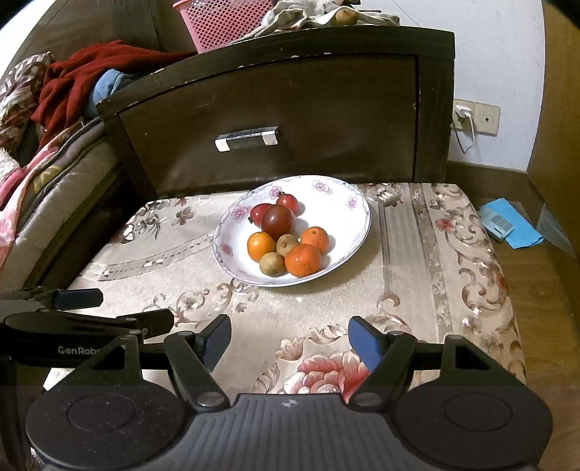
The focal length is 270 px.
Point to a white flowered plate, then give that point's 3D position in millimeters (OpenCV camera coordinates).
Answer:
[344,206], at (64, -61, 320)

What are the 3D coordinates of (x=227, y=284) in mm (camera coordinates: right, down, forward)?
(-74, 32, 300)

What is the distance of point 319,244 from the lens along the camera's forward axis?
0.275m

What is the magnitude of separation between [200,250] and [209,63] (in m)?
0.252

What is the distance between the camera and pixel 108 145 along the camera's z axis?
1.299 ft

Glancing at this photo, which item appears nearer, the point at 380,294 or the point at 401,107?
the point at 380,294

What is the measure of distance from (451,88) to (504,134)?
54.5cm

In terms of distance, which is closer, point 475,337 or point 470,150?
point 475,337

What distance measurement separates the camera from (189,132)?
354 mm

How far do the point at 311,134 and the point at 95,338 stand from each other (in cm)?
32.6

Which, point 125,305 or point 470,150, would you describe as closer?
point 125,305

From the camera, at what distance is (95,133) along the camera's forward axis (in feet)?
1.184

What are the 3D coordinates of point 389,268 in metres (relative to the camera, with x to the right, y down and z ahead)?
(0.100, 0.012, 0.266)

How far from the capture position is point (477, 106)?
510mm

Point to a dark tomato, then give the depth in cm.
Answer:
(278, 219), 29.4 cm

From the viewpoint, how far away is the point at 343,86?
10.58 inches

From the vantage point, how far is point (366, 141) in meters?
0.318

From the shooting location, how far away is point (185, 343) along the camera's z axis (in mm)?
82

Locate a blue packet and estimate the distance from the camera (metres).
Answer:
[508, 226], 0.586 metres

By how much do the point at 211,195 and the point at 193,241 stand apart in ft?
0.316

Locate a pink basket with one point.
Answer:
[225,21]
